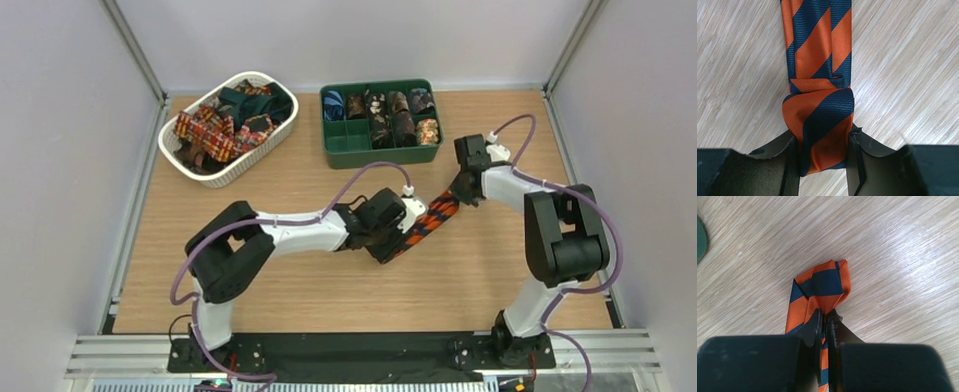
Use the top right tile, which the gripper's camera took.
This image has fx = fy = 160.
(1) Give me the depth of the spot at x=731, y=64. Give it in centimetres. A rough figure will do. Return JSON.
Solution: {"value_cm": 13}
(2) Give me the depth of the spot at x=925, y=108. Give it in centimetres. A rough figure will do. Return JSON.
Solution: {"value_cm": 16}
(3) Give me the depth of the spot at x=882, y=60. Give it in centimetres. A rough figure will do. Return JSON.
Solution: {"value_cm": 14}
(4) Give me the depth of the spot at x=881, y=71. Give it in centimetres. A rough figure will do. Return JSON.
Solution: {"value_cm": 15}
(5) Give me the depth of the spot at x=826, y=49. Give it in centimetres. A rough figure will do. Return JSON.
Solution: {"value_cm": 13}
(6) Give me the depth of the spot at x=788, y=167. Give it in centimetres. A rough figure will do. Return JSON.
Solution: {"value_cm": 7}
